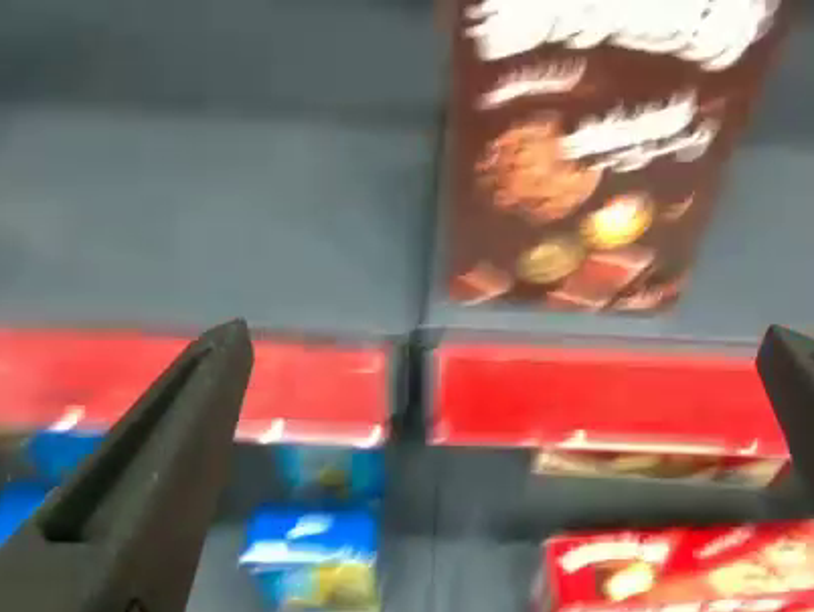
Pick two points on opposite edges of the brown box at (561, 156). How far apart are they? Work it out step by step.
Actual size ≈ 8.7 cm
Endpoints: (448, 156), (727, 156)
Size in the image = 727 - 448 = 279 px
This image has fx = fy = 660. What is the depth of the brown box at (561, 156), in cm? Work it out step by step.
Depth = focal length * actual size / size in the image = 660 * 8.7 / 279 = 20.6 cm
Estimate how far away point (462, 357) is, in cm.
25.5
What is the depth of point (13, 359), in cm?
26.2
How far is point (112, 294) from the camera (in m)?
0.273
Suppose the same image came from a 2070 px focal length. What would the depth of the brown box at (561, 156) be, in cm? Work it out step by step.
Depth = focal length * actual size / size in the image = 2070 * 8.7 / 279 = 64.5 cm
